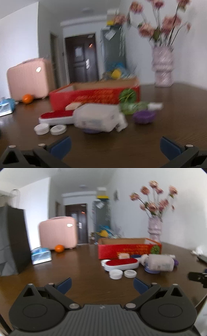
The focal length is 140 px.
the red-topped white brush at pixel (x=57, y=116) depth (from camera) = 34.9 centimetres
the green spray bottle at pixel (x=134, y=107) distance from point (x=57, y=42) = 440.1 centimetres
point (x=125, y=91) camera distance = 42.9 centimetres
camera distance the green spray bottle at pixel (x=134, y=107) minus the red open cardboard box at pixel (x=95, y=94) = -8.2 centimetres
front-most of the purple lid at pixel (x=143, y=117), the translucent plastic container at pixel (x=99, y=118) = the translucent plastic container
